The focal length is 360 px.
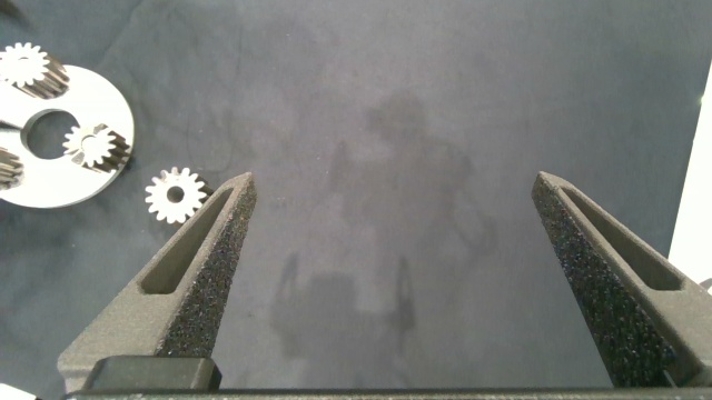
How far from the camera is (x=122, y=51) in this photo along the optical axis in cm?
36.3

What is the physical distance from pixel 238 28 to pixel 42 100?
0.195 m

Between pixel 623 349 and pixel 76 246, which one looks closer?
pixel 623 349

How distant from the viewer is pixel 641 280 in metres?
0.079

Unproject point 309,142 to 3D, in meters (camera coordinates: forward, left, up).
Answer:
(0.363, 0.051, 0.058)

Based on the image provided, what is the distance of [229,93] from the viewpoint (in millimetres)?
364

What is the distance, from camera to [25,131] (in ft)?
1.096

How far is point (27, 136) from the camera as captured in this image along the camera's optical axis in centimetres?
33.7

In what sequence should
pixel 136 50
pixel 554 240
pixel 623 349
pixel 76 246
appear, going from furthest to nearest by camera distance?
pixel 136 50 > pixel 76 246 > pixel 554 240 > pixel 623 349

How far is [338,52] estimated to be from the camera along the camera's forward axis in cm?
38.3

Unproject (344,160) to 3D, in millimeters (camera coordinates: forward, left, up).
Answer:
(363, 17, 40)

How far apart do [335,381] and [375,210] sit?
162 millimetres

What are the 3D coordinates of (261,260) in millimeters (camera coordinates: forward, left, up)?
(340, 93, -57)

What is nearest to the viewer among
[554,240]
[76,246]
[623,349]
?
[623,349]

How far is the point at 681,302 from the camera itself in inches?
2.85

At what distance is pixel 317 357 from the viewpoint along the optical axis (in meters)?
0.330

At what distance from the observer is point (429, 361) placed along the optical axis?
338 millimetres

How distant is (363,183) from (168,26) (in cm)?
26.1

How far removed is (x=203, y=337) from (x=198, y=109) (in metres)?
0.325

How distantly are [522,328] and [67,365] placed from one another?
0.368 metres

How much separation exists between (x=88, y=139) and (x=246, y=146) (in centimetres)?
13.6

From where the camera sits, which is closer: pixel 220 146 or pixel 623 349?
pixel 623 349
